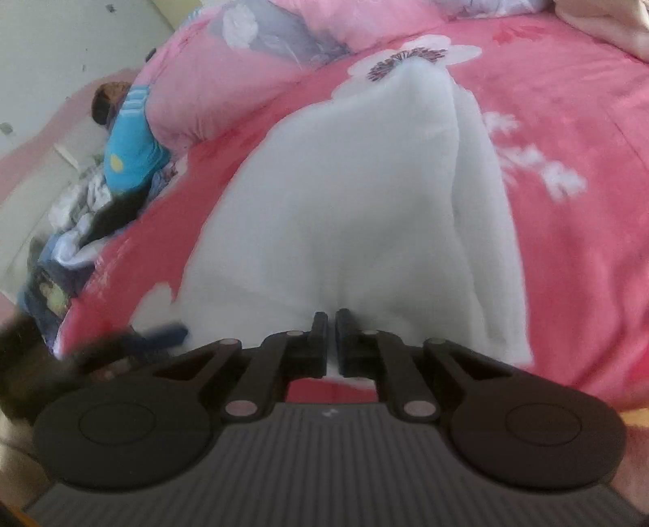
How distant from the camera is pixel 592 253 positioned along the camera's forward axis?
10.4 cm

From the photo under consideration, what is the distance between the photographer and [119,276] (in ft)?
1.349

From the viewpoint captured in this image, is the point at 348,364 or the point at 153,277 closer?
the point at 348,364

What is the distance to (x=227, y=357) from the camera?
77 mm

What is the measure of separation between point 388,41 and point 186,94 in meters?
0.442

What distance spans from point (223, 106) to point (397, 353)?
64.4 cm

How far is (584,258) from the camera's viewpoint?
0.106 m

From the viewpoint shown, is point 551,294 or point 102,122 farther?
point 102,122

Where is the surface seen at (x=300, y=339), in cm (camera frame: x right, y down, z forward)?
(-0.9, 2.8, 9.7)

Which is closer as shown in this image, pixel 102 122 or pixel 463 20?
pixel 463 20

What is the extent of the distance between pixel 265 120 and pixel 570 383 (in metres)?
0.584

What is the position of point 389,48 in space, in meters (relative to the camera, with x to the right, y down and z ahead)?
(0.115, -0.395, 0.485)

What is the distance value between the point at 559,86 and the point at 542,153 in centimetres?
12.2

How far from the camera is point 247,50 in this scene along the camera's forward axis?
512mm

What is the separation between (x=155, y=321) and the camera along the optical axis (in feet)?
0.876

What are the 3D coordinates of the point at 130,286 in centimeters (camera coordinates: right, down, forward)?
(-27.9, 4.6, 36.1)

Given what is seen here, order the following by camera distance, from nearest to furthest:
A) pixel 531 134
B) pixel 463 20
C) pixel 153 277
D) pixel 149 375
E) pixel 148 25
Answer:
pixel 149 375 → pixel 531 134 → pixel 153 277 → pixel 463 20 → pixel 148 25

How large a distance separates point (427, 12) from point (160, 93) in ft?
1.966

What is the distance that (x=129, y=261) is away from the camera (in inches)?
16.83

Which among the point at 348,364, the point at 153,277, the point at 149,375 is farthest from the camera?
the point at 153,277

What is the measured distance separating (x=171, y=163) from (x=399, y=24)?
0.650 m

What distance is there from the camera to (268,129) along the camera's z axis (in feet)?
1.616

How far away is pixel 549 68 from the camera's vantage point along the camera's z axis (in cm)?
21.7
